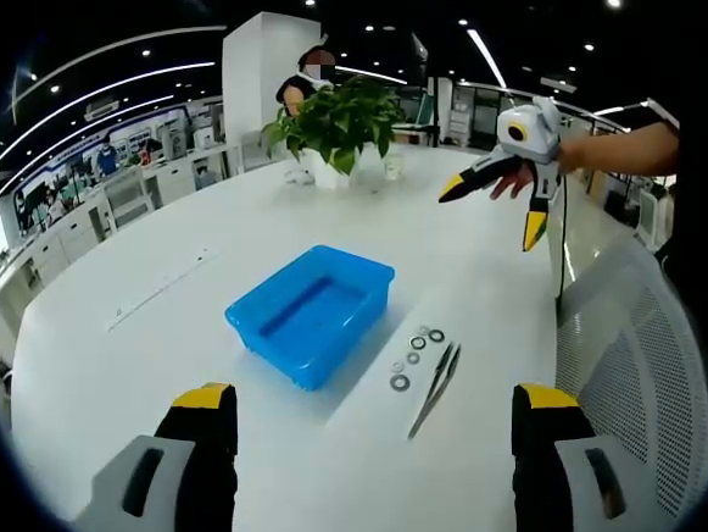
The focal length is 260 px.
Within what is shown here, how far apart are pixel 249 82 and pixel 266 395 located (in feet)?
11.48

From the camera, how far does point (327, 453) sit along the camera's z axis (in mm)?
173

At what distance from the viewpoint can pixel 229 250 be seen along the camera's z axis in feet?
1.51

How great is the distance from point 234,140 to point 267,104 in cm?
79.7

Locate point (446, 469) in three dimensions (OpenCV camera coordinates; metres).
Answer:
(0.072, 0.167, 0.151)

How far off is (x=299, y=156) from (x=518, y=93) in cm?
589.0

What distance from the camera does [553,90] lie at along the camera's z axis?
326.4 centimetres

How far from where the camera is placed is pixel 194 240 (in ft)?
1.67

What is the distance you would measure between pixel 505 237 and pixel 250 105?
10.855 ft

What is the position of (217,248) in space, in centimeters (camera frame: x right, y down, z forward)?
(-27.8, -3.7, 47.0)

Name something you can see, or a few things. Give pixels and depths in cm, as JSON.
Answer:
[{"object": "container", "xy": [310, 314], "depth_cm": 31.1}]

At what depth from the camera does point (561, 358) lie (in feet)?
0.86

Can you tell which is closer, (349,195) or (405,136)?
(349,195)

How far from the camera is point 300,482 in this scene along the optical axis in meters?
0.15

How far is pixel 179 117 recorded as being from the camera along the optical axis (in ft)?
9.62

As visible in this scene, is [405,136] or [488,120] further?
[488,120]

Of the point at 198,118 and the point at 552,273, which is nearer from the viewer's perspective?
the point at 552,273

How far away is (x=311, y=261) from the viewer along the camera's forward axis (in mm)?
344
